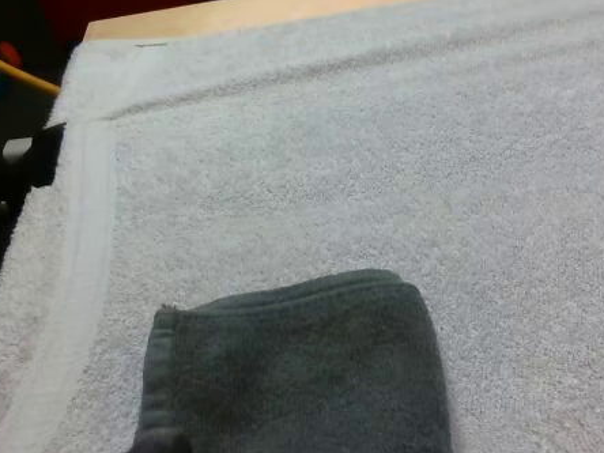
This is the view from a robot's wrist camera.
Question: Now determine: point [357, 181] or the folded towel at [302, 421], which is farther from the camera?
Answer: Point [357, 181] lies farther out.

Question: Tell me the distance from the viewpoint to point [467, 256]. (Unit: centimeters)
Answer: 43.9 cm, roughly.

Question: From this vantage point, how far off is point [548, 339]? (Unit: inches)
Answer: Close to 15.3 in.

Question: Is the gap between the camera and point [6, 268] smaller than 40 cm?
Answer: nope

